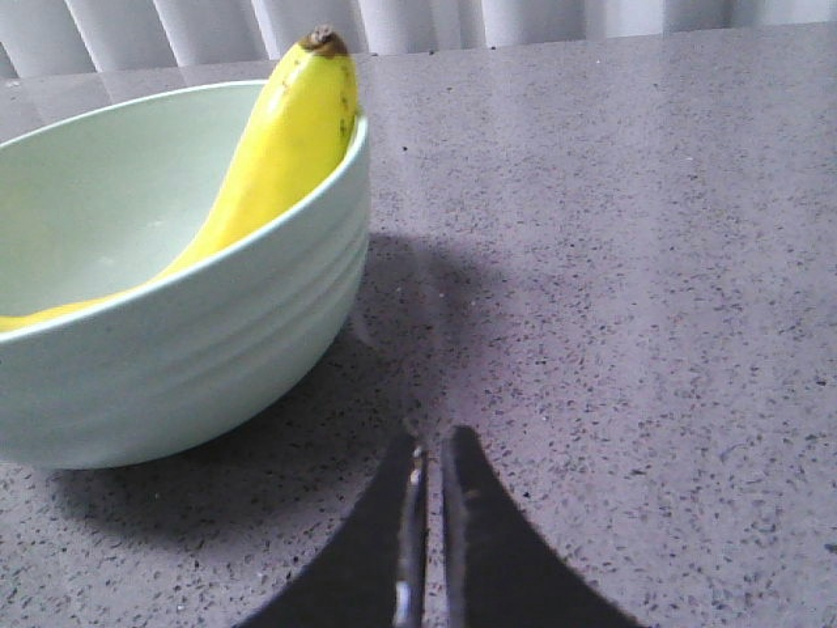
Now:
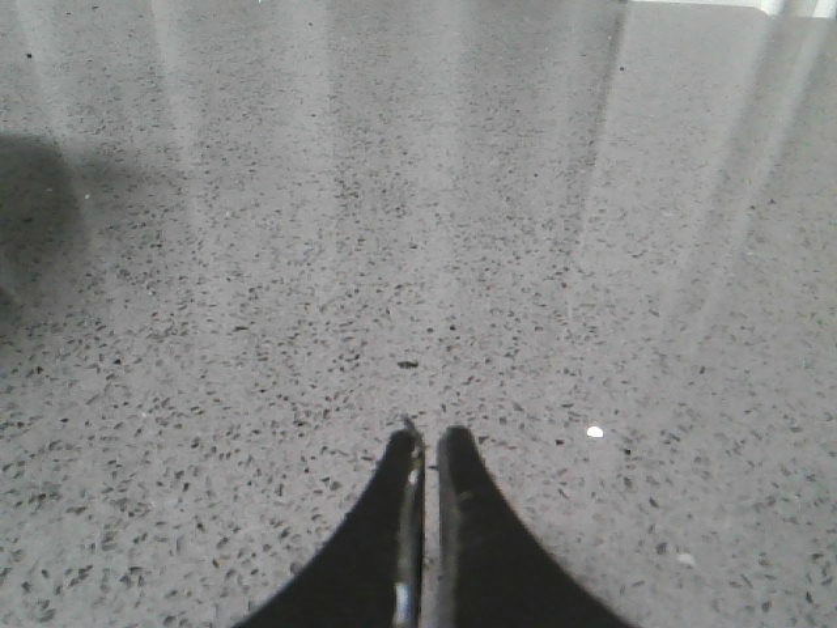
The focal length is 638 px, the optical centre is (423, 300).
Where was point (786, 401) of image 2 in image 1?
out of view
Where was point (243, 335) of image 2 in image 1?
[644, 485]
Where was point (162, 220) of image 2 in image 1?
[542, 334]
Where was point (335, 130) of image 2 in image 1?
[703, 220]
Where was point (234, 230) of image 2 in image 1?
[614, 350]
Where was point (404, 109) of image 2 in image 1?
[782, 189]
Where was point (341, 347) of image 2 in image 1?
[758, 518]
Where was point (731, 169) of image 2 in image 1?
out of view
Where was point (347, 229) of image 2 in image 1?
[738, 355]
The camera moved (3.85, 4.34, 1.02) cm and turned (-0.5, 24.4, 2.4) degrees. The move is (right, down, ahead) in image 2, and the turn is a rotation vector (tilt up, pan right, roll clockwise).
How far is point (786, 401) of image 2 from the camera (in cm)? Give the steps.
Same point in image 1: out of view, so can't triangulate
Depth by eye ≈ 18.8 cm
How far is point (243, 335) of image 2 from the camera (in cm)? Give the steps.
Same point in image 1: (644, 485)
Lens distortion: small
Without the rotation = (644, 485) rotated by (0.5, -24.4, -2.4) degrees = (371, 466)
Disparity in y = 466 - 335 = 131 px
Pixels from centre = 466 - 300 = 166 px
Depth = (focal length × move down - pixels from centre × move ahead) / disparity = (638 × 4.34 - 166 × 1.02) / 131 = (2768.92 - 169.32) / 131 = 2599.6 / 131 = 19.8 cm
